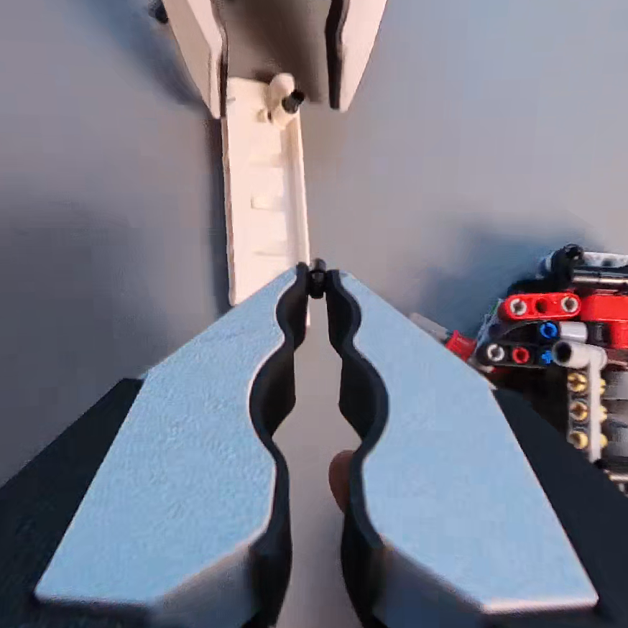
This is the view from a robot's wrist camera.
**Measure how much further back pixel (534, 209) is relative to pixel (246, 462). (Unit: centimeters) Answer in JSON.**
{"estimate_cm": 13.0}

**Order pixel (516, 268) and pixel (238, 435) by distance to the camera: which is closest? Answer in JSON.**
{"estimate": "pixel (238, 435)"}

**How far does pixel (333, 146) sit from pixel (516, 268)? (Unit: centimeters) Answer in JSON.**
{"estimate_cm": 7.9}

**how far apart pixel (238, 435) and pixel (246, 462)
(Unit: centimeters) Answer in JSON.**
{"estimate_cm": 0.6}

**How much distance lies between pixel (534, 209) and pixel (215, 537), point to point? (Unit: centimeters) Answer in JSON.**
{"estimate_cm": 18.0}

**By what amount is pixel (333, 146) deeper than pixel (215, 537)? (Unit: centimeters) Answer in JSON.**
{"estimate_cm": 14.1}

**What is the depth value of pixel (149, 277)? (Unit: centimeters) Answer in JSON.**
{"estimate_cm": 20.0}

